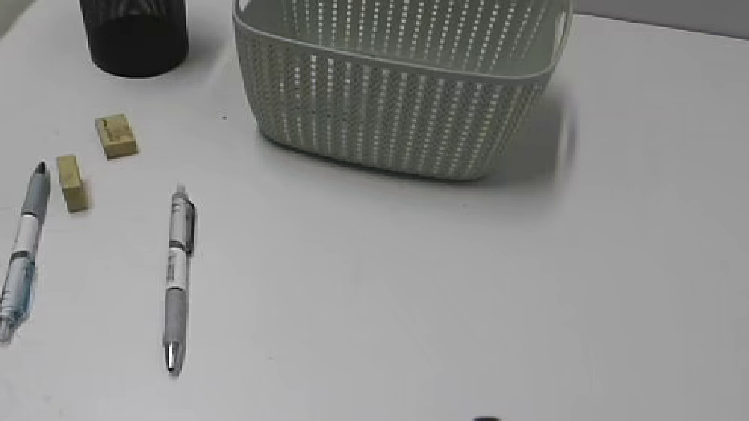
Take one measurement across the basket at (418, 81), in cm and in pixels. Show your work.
Real size: about 18.7 cm
Edges: (244, 83), (545, 83)
Size in the image = 545 - 244 = 301 px
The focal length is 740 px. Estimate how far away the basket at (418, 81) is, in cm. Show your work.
Depth = focal length * real size / size in the image = 740 * 18.7 / 301 = 46.0 cm
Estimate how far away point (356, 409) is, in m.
0.39
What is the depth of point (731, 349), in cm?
41.7
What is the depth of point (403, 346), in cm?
41.4
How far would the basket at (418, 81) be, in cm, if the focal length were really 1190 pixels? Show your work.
Depth = focal length * real size / size in the image = 1190 * 18.7 / 301 = 73.9 cm
